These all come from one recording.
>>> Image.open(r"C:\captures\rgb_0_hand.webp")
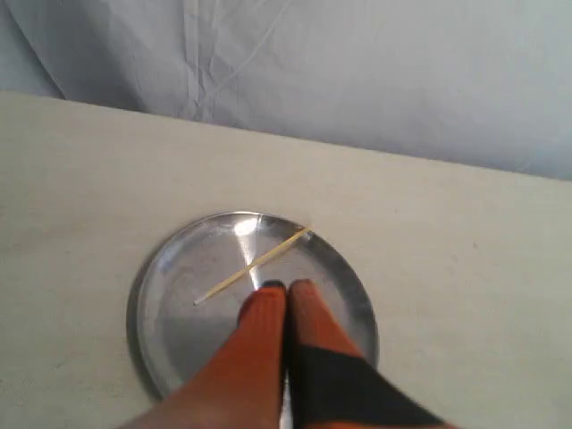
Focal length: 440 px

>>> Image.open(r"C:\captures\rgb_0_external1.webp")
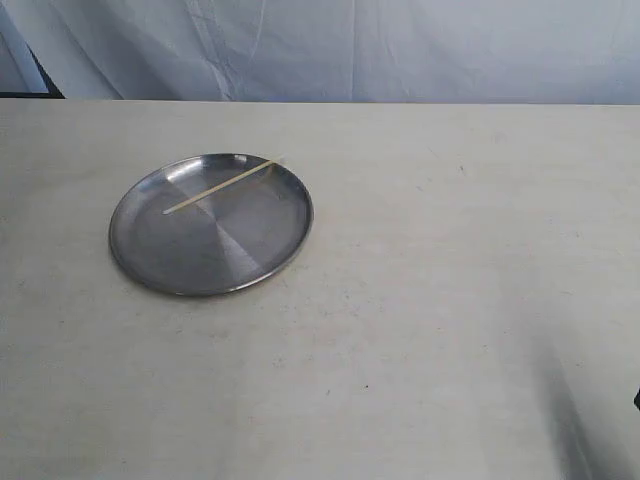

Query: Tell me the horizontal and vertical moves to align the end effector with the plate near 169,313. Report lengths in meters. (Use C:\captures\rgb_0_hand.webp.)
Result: Approximately 0.118 m left and 0.196 m down.
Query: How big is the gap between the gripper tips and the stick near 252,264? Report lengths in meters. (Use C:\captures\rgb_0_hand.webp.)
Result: 0.401 m, roughly.
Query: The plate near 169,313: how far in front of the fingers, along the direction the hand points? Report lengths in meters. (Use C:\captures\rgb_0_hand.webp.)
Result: The plate near 169,313 is 0.275 m ahead.
